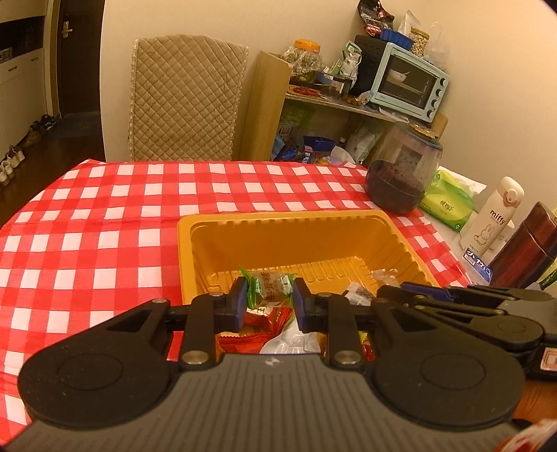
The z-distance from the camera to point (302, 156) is one hundred seven centimetres.
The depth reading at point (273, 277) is fifteen centimetres.
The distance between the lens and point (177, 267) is twenty-eight centimetres.
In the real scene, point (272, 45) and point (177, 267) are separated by one hundred twelve centimetres, point to point.
